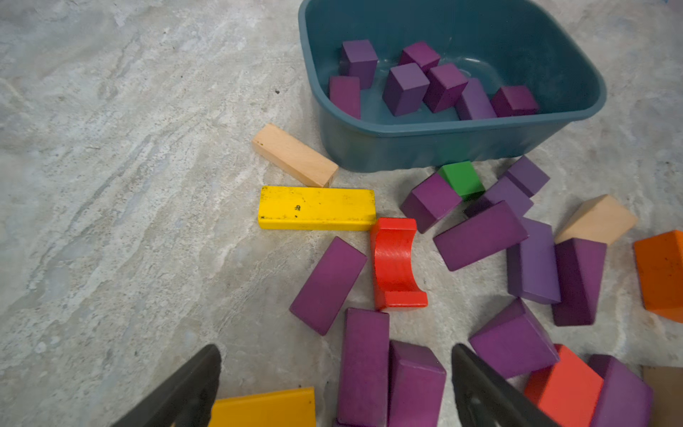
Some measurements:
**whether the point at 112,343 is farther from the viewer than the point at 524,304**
no

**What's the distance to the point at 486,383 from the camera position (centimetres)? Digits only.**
7.2

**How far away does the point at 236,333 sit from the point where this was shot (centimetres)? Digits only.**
15.9

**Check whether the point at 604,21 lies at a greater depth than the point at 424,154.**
yes

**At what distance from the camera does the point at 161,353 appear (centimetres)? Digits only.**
15.1

